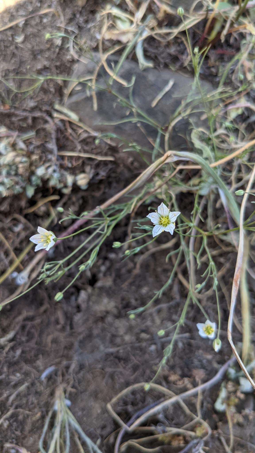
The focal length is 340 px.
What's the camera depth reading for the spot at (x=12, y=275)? roughly 19.4 cm
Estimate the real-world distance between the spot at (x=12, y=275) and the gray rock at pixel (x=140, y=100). roughly 12.8 cm
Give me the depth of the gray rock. roughly 20.6 cm
